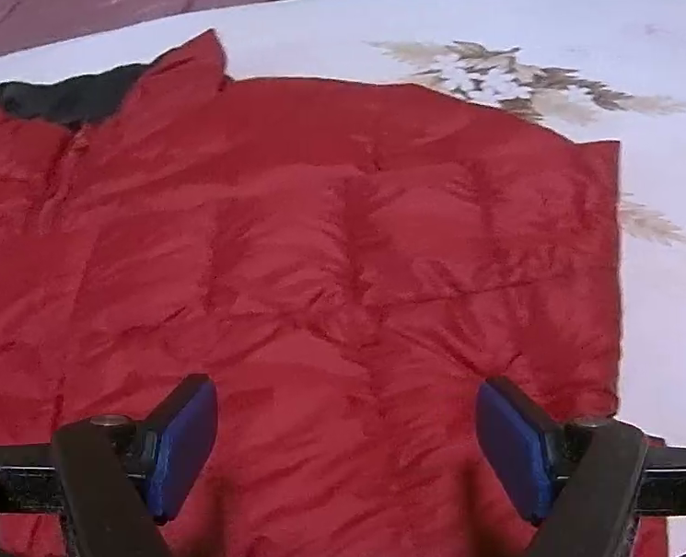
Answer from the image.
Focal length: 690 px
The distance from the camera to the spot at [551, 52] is 40.3 centimeters.
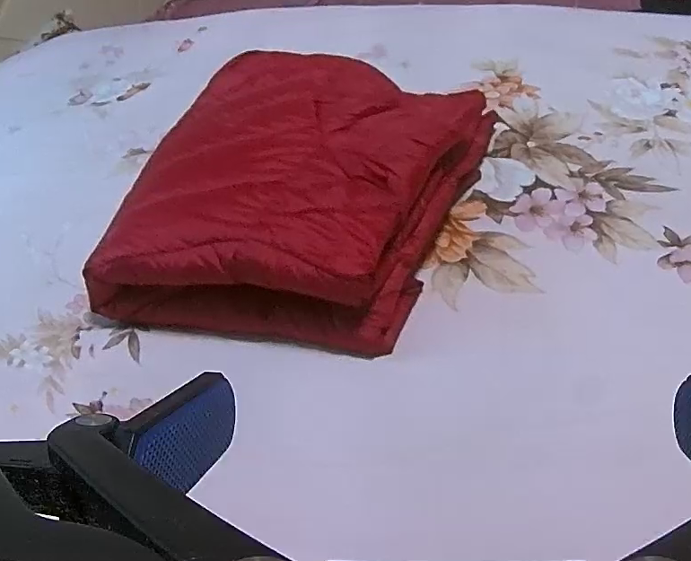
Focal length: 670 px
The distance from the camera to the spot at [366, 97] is 50.3 centimeters.
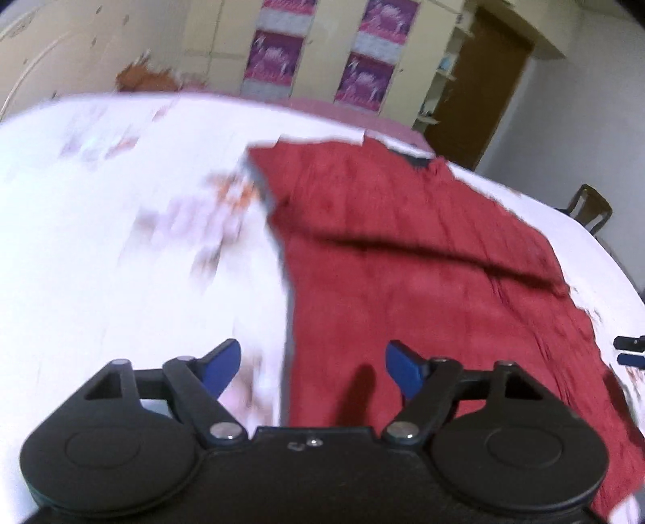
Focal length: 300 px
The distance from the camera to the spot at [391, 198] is 32.6 centimeters.
